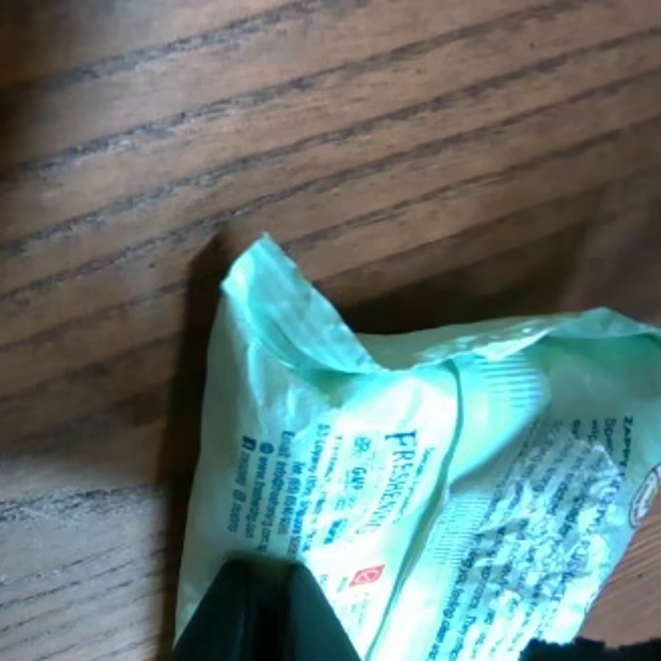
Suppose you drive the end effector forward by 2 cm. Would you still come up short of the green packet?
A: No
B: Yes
A
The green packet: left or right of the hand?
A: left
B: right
B
